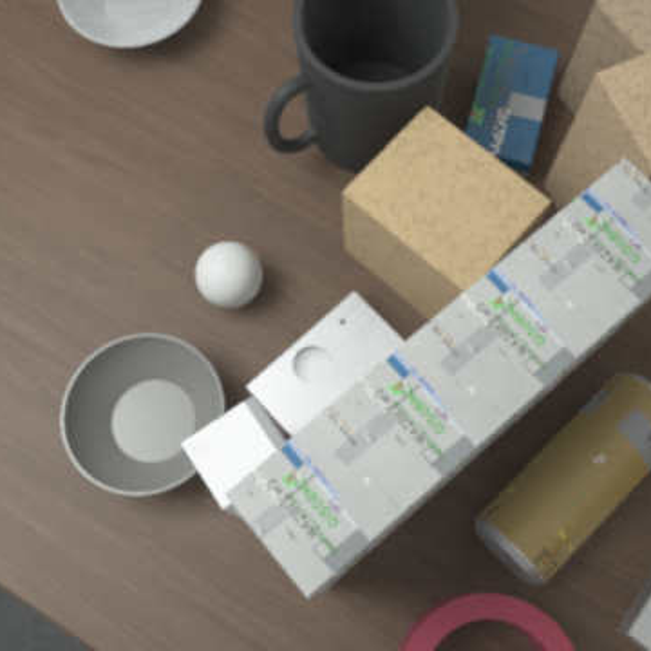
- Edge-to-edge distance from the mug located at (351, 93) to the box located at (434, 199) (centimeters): 0.6
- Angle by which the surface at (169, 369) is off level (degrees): 47
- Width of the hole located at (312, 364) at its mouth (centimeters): 2.5
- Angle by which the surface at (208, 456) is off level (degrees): 0
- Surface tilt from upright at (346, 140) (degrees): 2
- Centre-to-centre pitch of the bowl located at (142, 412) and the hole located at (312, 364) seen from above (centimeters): 10.7
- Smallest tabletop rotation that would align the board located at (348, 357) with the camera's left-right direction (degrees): 43
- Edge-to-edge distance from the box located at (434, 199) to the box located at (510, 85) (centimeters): 2.4
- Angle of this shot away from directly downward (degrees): 17
